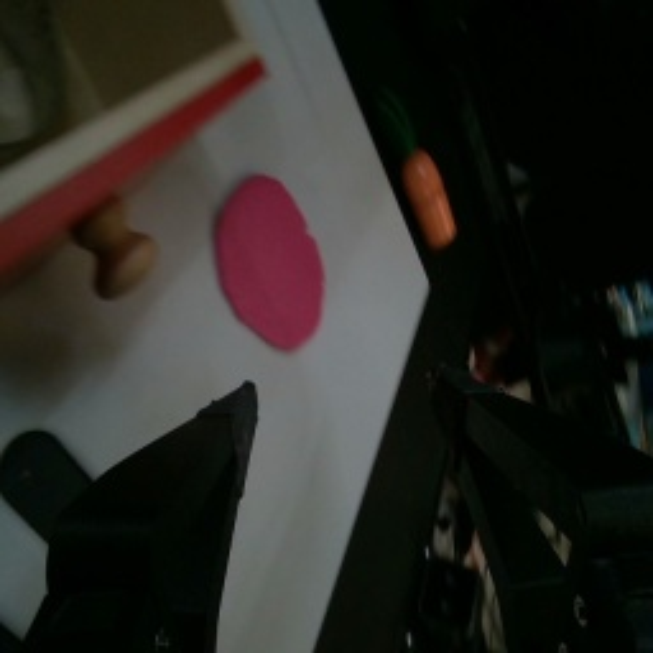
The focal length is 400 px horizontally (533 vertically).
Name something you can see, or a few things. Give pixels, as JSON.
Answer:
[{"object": "drawer knob", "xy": [113, 251]}]

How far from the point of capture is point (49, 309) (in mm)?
146

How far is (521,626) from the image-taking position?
95 millimetres

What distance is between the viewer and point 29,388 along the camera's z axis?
0.139 metres

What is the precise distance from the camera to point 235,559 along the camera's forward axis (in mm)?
192

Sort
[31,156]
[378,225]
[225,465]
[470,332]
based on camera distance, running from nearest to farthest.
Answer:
[31,156], [225,465], [378,225], [470,332]

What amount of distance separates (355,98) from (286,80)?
0.081 m

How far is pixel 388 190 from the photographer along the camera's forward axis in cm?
34.1

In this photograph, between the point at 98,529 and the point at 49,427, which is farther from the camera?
the point at 49,427

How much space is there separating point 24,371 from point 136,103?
0.327ft

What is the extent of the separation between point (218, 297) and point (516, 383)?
48.4 centimetres

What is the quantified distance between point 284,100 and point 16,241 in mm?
216

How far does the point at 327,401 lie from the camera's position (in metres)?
0.253

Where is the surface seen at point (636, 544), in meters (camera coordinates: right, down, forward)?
(0.055, 0.029, 0.070)

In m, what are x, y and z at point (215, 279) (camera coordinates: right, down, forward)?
(-0.056, -0.018, 0.201)

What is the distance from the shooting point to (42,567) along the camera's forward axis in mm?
136

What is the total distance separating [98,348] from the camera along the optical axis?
15.7 cm

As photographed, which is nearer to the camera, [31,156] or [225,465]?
[31,156]
